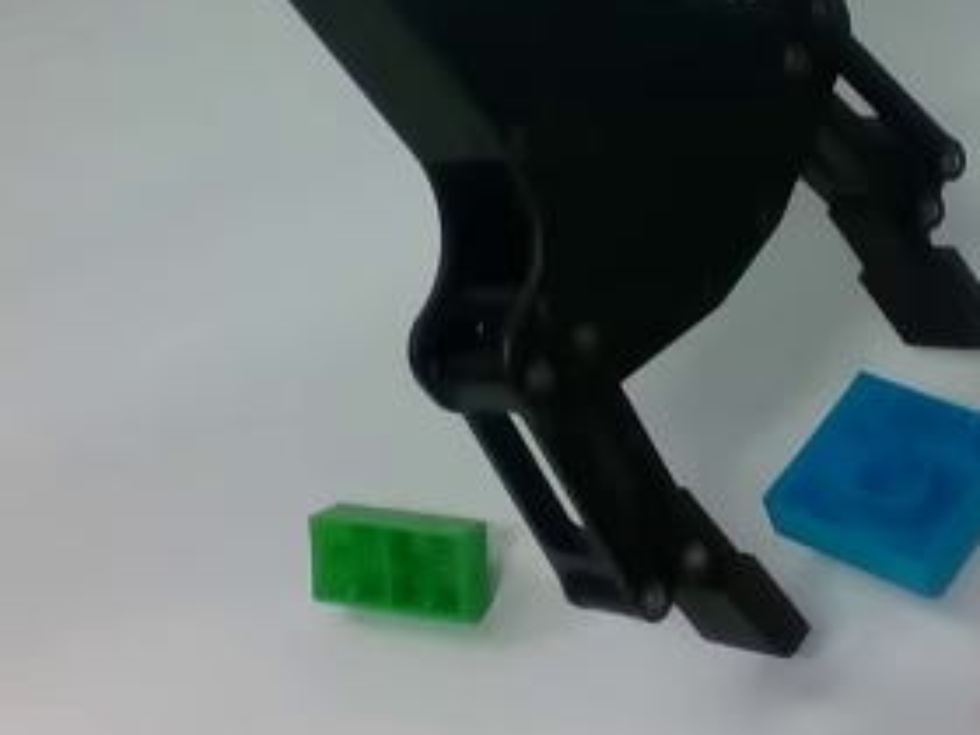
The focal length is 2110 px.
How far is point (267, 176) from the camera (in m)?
0.485
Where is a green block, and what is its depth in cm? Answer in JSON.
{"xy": [376, 561], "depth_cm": 37.4}
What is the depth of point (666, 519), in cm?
31.0
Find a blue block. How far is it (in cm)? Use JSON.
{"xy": [897, 484], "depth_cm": 35.1}
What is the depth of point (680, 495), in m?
0.314
